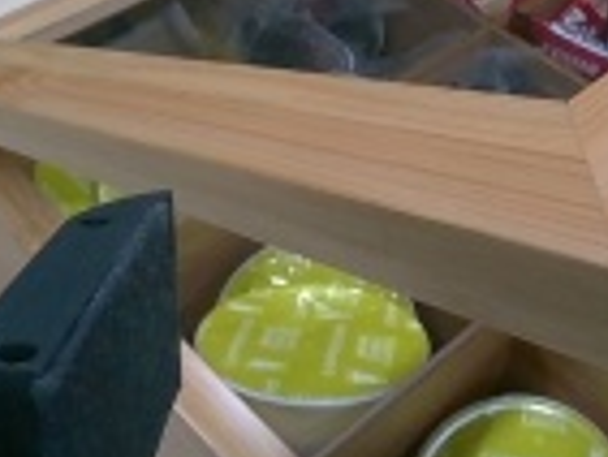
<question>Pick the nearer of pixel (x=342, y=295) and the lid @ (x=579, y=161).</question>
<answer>the lid @ (x=579, y=161)</answer>
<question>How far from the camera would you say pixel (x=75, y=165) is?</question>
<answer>around 19.4 cm</answer>
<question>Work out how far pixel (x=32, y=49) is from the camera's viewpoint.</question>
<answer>around 22.9 cm</answer>
